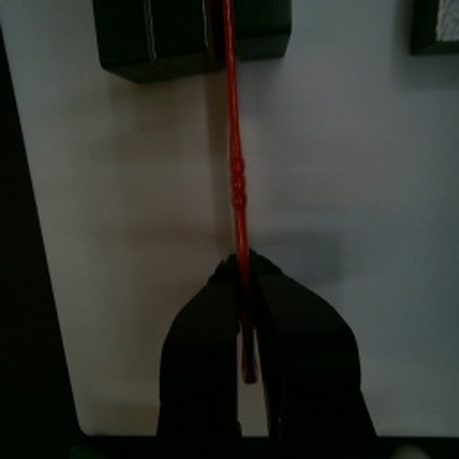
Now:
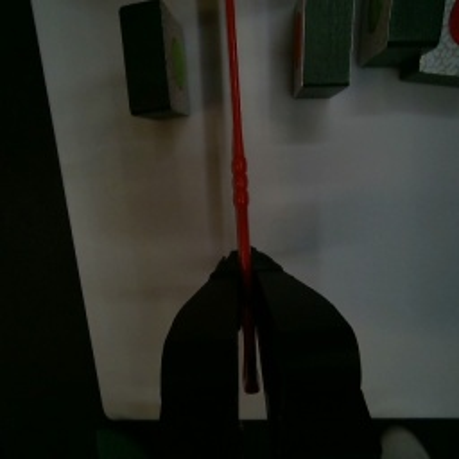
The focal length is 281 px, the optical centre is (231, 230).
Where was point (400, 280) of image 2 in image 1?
[425, 297]
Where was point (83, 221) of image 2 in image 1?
[41, 228]
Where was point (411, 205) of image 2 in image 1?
[440, 206]
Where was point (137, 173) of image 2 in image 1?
[104, 169]
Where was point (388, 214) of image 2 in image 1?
[411, 217]
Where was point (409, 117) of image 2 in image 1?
[441, 96]
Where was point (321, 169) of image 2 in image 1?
[330, 163]
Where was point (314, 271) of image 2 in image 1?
[320, 287]
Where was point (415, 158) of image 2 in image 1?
[446, 148]
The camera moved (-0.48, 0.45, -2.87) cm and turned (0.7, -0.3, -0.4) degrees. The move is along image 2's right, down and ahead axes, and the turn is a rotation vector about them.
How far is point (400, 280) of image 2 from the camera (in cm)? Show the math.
Same point in image 1: (425, 297)
Lens distortion: small, but non-square pixels can throw off triangulation
Depth by eye ~ 15.7 cm
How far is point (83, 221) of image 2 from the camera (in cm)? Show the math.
Same point in image 1: (41, 228)
Lens distortion: small
Corrected for the turn = (41, 228) rotated by (-0.7, 0.3, 0.4) degrees = (43, 230)
Shift in x = 43 - 83 = -40 px
Pixels from centre = 43 - 231 = -188 px
Depth = (focal length * move right - pixels from centre * move ahead) / shift = (281 * (-0.48) - (-188) * (-2.87)) / (-40) = (-134.88 - 539.56) / (-40) = -674.44 / (-40) = 16.9 cm
